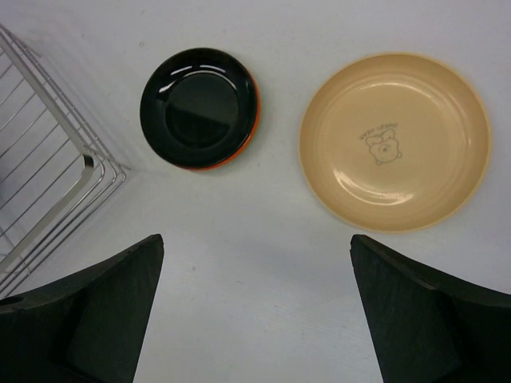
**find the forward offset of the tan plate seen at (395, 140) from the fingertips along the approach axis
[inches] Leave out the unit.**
7.9

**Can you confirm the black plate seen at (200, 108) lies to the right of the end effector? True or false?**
false

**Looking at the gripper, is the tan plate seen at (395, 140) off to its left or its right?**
right

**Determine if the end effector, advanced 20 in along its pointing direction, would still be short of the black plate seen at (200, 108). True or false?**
false

